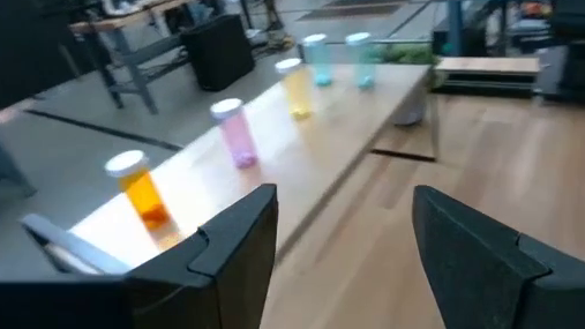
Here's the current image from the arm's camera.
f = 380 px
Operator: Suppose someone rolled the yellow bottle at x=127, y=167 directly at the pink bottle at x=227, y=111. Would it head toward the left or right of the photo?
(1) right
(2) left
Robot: (1) right
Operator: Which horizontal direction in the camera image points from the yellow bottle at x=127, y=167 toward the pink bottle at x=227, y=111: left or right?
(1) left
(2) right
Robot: (2) right
